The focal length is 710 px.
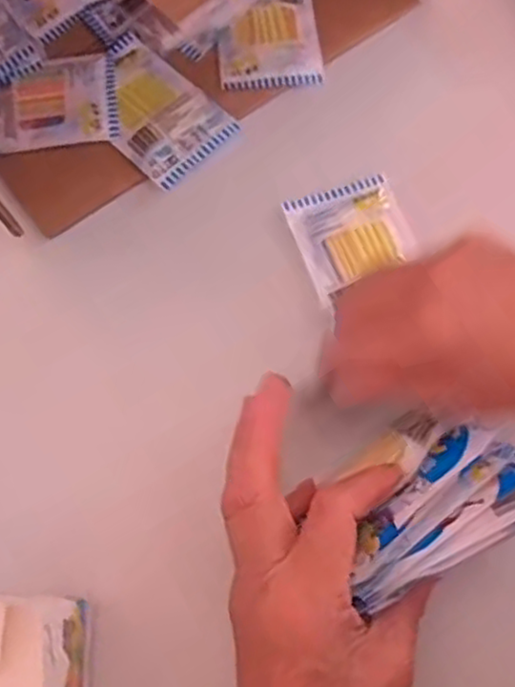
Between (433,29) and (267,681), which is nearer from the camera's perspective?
(267,681)

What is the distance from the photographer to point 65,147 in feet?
1.390

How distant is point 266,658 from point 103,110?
31.9 cm

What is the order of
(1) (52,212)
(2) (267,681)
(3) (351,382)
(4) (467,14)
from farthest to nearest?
(4) (467,14) > (1) (52,212) > (3) (351,382) > (2) (267,681)

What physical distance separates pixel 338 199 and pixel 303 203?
0.020 m

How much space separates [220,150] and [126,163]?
0.057 meters

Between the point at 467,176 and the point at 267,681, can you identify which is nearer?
the point at 267,681

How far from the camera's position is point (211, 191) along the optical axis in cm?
42.7

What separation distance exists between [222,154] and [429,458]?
22.2 centimetres

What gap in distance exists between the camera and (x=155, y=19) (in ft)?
1.507

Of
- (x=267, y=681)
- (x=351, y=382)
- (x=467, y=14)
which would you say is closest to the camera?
(x=267, y=681)

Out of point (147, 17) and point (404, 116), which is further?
point (404, 116)

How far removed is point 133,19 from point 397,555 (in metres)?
0.372

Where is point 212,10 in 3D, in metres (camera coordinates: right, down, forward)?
(-0.029, -0.218, 0.457)

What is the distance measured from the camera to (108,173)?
423 mm

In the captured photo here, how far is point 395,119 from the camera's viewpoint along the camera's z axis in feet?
1.679

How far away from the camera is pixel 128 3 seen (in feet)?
1.538

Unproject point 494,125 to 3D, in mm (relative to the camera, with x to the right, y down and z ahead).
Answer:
(173, -159, 507)

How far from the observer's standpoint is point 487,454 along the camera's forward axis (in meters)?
0.319

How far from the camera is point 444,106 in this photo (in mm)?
506

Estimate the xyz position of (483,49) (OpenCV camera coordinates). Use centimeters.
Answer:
(15.8, -20.5, 48.5)

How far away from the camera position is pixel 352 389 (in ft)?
1.059

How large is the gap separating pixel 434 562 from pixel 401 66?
1.149 ft
